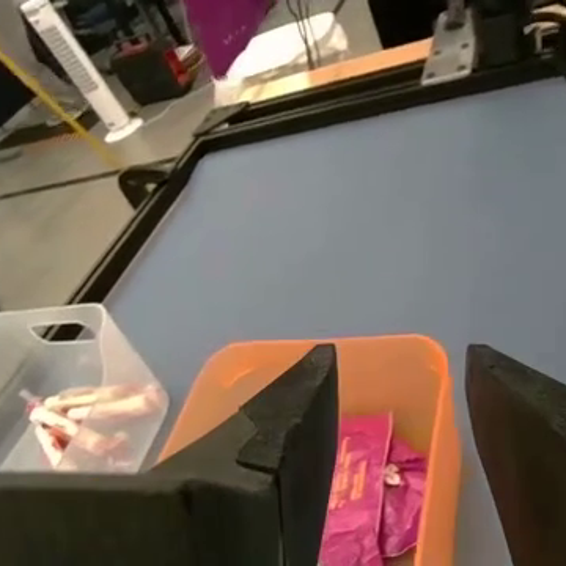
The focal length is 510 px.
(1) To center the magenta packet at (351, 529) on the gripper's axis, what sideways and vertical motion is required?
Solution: Left: 13 mm / down: 127 mm
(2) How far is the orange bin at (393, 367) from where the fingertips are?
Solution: 131 mm
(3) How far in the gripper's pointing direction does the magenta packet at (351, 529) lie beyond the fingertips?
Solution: 83 mm
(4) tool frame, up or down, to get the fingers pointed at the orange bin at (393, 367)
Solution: Down
